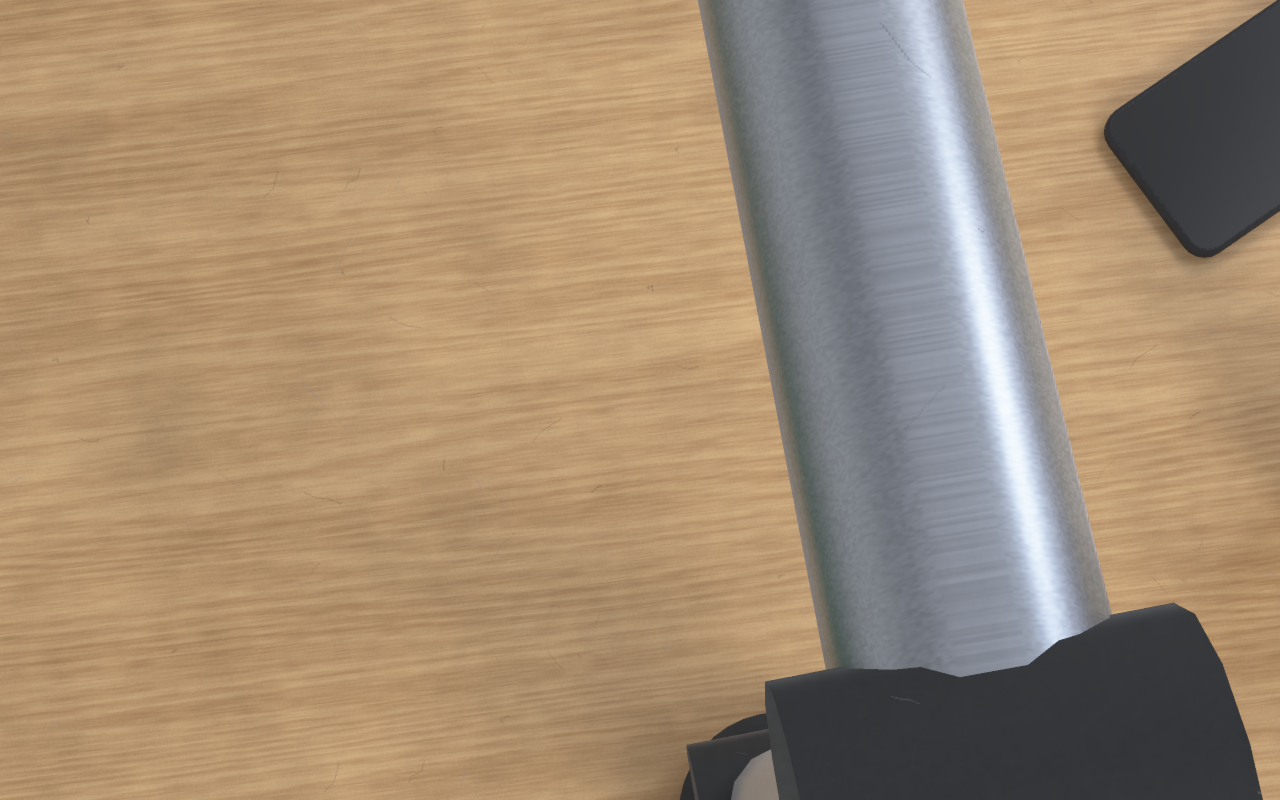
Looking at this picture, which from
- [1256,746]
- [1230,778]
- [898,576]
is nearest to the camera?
[1230,778]

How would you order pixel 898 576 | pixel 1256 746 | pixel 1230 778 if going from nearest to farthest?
1. pixel 1230 778
2. pixel 898 576
3. pixel 1256 746

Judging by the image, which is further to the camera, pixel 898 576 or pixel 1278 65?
pixel 1278 65

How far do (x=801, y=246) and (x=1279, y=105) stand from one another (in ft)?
2.30

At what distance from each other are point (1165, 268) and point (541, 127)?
0.26 m

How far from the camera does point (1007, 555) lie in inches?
15.39

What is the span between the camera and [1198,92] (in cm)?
107.6

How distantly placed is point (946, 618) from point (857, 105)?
0.287 ft

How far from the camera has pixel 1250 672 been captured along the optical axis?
1.04 m

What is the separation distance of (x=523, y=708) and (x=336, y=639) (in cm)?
7.8

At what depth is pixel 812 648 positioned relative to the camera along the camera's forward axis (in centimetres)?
104.5

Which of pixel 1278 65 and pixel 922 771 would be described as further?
pixel 1278 65

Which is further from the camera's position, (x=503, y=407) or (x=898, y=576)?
(x=503, y=407)

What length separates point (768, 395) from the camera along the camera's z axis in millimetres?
1063

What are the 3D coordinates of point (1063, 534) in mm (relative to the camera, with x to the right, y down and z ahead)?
(63, 20, 398)

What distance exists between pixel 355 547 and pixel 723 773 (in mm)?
206

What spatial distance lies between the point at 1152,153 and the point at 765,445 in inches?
7.70

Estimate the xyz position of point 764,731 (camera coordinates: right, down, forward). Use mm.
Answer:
(44, 117, 943)

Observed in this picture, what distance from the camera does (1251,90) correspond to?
1076 mm

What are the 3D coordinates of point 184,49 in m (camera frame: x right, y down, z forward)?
(-0.186, -0.143, 1.089)

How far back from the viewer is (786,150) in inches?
16.81

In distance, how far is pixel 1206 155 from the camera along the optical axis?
107.1 cm

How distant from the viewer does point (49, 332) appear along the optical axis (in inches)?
42.04
